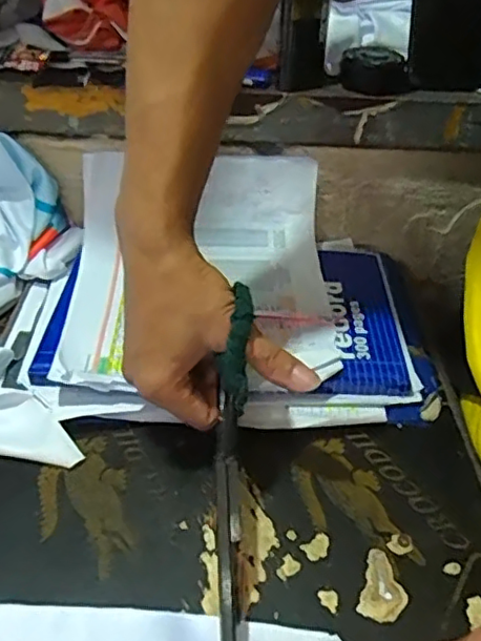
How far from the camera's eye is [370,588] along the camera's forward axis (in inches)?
14.40

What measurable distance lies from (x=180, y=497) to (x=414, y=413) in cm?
18.4

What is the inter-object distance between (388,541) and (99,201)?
1.313 feet

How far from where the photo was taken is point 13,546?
1.261 feet

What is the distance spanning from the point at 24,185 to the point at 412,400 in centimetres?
39.7

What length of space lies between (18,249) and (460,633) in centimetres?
46.8

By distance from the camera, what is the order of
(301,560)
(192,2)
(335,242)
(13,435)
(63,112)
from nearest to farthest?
1. (192,2)
2. (301,560)
3. (13,435)
4. (63,112)
5. (335,242)

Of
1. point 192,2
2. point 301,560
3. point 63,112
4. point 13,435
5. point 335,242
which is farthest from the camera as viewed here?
point 335,242

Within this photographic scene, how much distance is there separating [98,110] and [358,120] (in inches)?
9.26

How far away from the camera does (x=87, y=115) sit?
56.4 cm

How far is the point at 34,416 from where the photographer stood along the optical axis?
0.45 m

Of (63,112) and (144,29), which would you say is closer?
(144,29)

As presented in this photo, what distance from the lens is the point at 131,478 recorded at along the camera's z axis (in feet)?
1.40

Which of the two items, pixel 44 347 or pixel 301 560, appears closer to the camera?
pixel 301 560

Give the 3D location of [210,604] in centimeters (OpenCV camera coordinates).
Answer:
(-1.6, 15.8, 35.4)

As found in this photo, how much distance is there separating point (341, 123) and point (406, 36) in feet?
0.32

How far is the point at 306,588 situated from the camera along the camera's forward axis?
36.5 centimetres

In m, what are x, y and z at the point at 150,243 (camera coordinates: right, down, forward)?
(-0.054, -0.046, 0.375)

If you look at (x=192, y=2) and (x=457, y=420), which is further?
(x=457, y=420)

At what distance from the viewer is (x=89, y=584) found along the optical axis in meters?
0.37

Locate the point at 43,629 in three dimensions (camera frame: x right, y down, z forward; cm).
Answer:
(-10.5, 16.4, 34.3)

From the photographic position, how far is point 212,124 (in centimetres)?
38.2

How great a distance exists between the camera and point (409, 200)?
0.61 meters
